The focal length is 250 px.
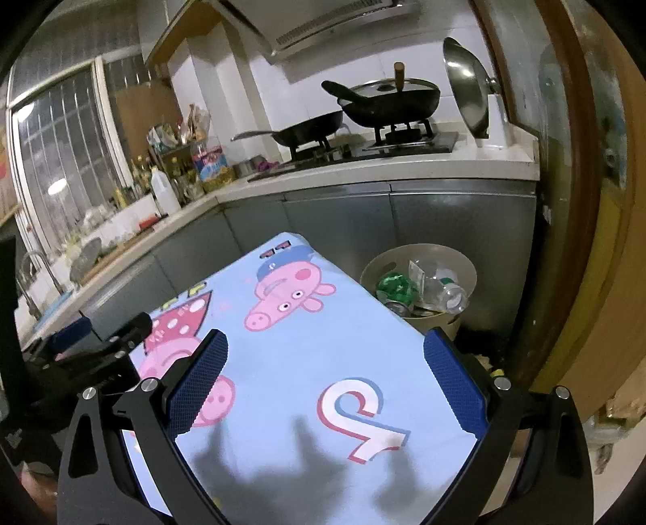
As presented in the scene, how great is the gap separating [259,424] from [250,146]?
1.448 meters

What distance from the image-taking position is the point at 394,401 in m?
0.237

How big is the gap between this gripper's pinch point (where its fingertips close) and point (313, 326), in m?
0.239

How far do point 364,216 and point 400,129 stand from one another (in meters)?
0.416

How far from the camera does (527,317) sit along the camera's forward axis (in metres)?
0.483

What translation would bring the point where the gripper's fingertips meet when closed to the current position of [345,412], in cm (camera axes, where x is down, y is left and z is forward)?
(13.0, -2.3, 11.3)

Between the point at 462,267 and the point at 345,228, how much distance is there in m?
0.388

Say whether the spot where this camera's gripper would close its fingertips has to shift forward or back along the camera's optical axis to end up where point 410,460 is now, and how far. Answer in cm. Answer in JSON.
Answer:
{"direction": "forward", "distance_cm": 4.6}

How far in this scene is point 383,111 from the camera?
57.5cm

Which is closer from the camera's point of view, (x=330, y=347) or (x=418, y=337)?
(x=418, y=337)

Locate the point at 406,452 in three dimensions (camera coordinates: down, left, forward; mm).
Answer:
(187, -82, 184)

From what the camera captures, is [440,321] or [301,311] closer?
[440,321]

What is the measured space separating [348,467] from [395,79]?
2.314 feet

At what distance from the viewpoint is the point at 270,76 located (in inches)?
42.50

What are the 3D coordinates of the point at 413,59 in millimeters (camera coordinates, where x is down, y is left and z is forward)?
(-840, -367, 714)

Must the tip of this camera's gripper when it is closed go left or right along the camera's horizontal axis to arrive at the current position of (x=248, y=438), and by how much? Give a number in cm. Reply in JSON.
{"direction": "left", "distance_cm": 9.1}

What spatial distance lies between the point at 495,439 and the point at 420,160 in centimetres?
56.3

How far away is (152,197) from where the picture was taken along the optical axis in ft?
3.833

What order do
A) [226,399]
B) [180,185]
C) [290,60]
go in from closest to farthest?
[226,399]
[290,60]
[180,185]

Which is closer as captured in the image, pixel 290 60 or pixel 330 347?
pixel 330 347

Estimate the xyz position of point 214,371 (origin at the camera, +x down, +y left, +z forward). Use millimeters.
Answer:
(50, 50, 99)

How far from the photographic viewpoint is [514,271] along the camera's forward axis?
0.501 meters

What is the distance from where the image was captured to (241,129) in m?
1.278

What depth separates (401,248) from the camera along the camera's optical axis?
1.699ft

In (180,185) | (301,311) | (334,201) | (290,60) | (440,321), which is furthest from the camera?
(180,185)

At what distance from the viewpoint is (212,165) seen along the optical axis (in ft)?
3.682

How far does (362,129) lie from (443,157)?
0.691 metres
